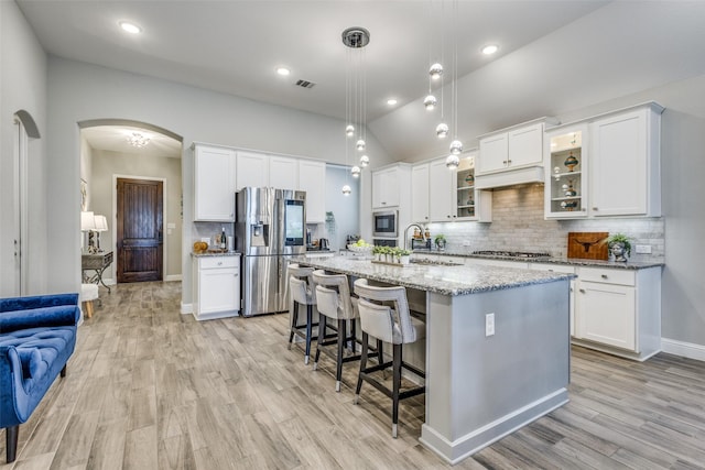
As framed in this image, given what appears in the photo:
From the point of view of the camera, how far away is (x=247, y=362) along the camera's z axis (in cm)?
321

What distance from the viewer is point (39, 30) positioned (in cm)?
367

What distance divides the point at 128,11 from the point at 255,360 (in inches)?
142

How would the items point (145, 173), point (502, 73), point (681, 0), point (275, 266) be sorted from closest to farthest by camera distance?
1. point (681, 0)
2. point (502, 73)
3. point (275, 266)
4. point (145, 173)

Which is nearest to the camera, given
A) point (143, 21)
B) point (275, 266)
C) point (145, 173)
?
point (143, 21)

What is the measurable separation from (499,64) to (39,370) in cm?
520

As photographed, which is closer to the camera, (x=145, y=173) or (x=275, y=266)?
(x=275, y=266)

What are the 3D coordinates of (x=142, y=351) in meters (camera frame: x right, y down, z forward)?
(-2.14, 1.19, 3.48)

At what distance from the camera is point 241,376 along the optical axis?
2896 millimetres

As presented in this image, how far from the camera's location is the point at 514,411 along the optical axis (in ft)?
7.16

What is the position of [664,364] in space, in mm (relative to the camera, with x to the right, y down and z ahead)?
(2929, 1219, 3197)

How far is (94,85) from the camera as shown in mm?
4473

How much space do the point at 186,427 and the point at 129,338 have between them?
2305mm

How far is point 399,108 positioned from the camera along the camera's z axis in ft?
19.5

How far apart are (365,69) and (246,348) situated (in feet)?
12.3

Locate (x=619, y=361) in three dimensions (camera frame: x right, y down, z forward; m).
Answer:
(2.58, 1.22, 3.29)

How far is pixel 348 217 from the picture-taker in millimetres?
7023

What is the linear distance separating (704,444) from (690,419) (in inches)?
11.9

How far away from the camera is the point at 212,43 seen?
153 inches

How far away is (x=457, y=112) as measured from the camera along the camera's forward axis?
17.4 ft

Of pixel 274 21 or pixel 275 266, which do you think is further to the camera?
pixel 275 266

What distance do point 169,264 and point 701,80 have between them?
953 centimetres

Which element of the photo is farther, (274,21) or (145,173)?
(145,173)
